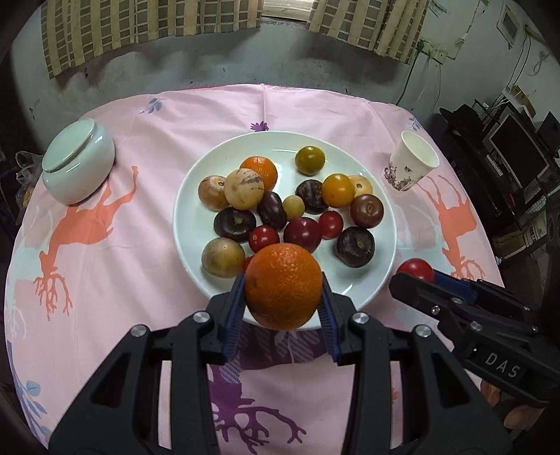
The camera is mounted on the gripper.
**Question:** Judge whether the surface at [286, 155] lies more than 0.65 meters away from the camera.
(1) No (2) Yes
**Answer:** (1)

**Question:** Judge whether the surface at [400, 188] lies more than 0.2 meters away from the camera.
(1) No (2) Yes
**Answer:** (2)

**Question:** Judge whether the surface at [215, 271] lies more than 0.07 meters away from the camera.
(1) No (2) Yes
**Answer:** (2)

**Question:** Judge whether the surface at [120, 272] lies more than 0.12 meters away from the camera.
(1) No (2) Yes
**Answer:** (2)

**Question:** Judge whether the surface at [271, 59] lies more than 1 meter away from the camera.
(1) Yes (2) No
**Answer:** (2)

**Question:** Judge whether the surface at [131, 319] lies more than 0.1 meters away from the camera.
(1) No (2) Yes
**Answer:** (2)

